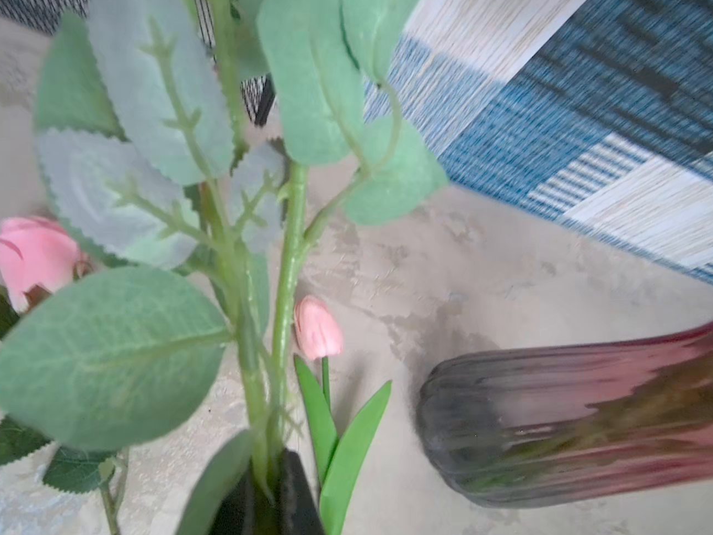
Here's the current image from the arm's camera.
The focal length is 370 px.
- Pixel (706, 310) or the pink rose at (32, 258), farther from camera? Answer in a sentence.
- As for pixel (706, 310) and the pink rose at (32, 258), the farther away is pixel (706, 310).
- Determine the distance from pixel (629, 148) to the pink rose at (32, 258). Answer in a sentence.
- A straight line from pixel (629, 148) to the pink rose at (32, 258) would be 58.1cm long.
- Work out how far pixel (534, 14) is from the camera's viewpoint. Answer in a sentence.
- The z-distance from the camera to pixel (534, 14) is 35.3cm.
